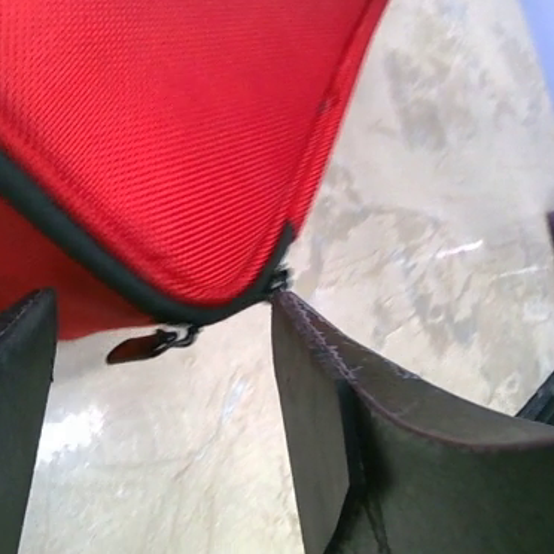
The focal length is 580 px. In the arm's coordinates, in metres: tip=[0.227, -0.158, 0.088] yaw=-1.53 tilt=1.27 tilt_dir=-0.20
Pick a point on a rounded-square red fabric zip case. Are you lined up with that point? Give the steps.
Rounded-square red fabric zip case: at (63, 64)
Going straight down, the gripper lands at: (162, 303)
Error right in the image ~ -0.042 m
Error up in the image ~ 0.043 m
Image right, in the arm's axes = (cos(yaw), sin(yaw)) = (cos(-1.53), sin(-1.53)) = (0.041, -0.999)
Image up, in the arm's axes = (-sin(yaw), cos(yaw)) = (0.999, 0.041)
Move = error right * image right + error up * image up = -0.042 * (0.041, -0.999) + 0.043 * (0.999, 0.041) = (0.041, 0.044) m
Target = tip + move = (0.227, -0.158) + (0.041, 0.044) = (0.268, -0.114) m
Distance to move = sqrt(0.041**2 + 0.044**2) = 0.060 m
Lined up (within 0.02 m)? 0.060 >= 0.02, so no
